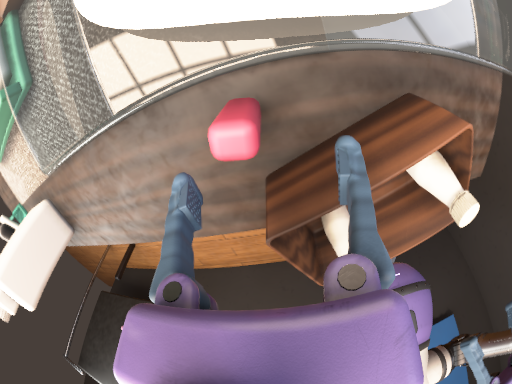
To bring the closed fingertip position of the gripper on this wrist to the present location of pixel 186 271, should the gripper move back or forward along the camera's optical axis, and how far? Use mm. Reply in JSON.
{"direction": "back", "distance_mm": 53}

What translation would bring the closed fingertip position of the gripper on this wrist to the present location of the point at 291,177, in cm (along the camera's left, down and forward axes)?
(-3.2, 0.1, 6.6)

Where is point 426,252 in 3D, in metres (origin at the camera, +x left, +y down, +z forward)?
(-1.590, 0.564, 1.252)

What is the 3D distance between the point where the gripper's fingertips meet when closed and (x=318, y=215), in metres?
0.056

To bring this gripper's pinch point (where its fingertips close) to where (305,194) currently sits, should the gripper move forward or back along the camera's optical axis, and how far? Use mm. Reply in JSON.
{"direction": "forward", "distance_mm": 34}

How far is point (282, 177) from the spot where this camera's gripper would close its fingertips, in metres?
0.081

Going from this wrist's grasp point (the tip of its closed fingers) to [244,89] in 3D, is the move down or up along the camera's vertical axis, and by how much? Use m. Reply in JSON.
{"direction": "up", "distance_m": 0.087}

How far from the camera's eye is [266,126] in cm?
20.2

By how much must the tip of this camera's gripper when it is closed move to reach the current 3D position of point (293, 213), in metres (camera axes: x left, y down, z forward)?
(-0.027, 0.034, 0.029)

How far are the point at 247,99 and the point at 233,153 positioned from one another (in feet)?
0.240

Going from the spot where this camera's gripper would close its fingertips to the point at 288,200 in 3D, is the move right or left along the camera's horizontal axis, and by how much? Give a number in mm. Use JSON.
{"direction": "right", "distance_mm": 25}

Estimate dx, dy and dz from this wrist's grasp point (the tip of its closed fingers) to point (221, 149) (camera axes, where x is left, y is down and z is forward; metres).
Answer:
(0.027, -0.012, -0.013)

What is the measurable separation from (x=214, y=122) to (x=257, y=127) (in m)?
0.028

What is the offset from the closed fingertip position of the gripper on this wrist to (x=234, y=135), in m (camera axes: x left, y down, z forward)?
(0.018, -0.019, -0.018)

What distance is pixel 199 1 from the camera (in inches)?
3.56

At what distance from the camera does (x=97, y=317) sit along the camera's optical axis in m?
1.155

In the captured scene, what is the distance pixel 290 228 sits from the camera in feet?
0.507

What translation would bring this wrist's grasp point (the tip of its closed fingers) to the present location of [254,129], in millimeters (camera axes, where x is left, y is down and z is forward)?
(6, -24, -17)

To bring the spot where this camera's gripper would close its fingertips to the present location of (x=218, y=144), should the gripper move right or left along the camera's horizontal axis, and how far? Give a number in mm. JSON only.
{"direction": "left", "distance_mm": 29}
